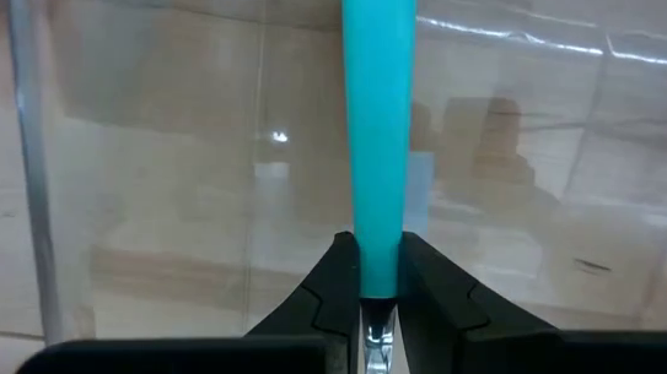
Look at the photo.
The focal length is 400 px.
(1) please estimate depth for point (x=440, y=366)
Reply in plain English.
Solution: From the lens, point (x=440, y=366) is about 7.2 cm away.
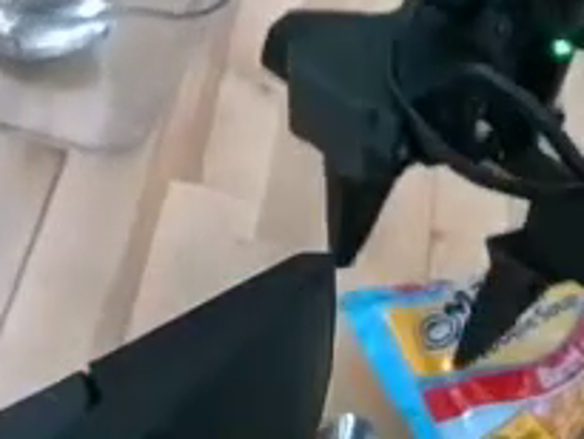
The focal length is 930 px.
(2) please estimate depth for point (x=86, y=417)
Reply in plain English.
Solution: From the lens, point (x=86, y=417) is about 7.5 cm away.
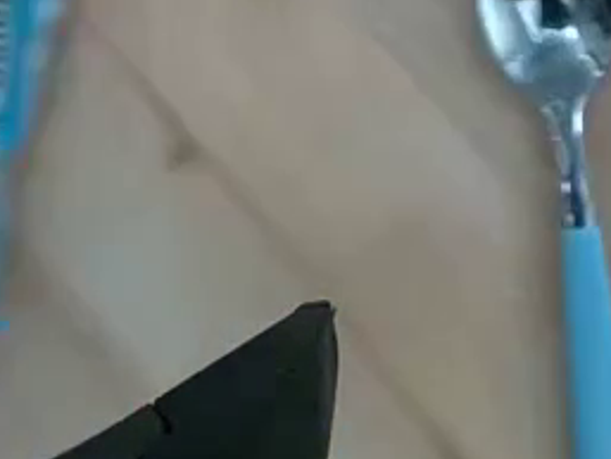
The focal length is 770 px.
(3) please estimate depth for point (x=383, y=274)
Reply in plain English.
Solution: From the lens, point (x=383, y=274) is about 17.1 cm away.
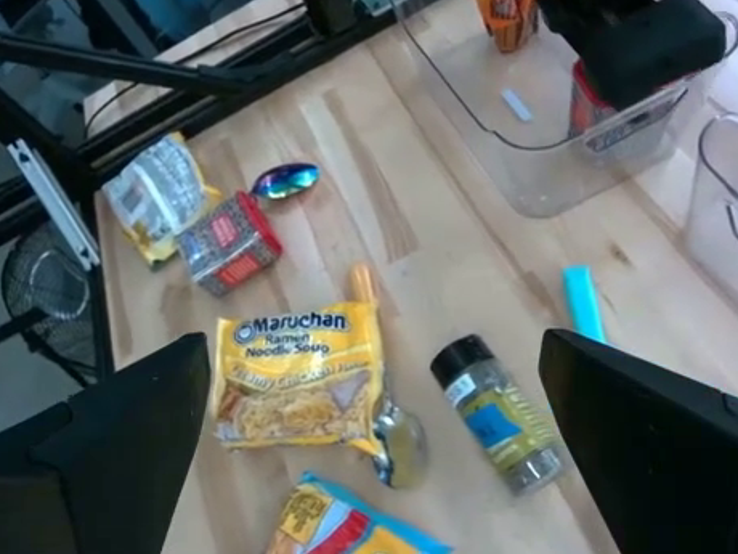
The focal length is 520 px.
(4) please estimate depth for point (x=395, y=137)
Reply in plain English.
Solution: From the lens, point (x=395, y=137) is about 52.6 cm away.
